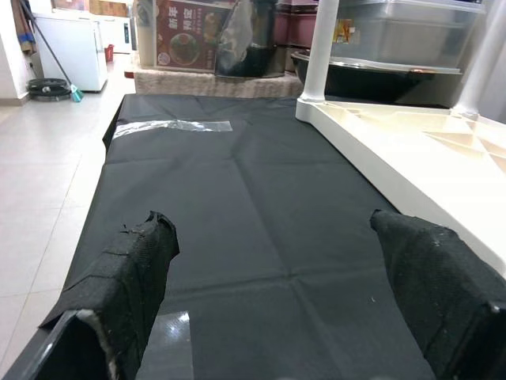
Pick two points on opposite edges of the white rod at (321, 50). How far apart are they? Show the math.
True size ≈ 3.5 cm
Edge pixels: (310, 49), (330, 52)
Apparent size = √((330 − 310)² + (52 − 49)²) = 20 px
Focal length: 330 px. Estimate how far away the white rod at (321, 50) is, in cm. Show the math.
Depth = focal length × true size / apparent size = 330 × 3.5 / 20 = 57.8 cm
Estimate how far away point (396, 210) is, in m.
0.344
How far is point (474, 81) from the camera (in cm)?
69.7
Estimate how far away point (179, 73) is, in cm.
98.8
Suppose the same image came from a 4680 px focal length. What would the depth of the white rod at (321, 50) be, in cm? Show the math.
Depth = focal length × true size / apparent size = 4680 × 3.5 / 20 = 819.0 cm
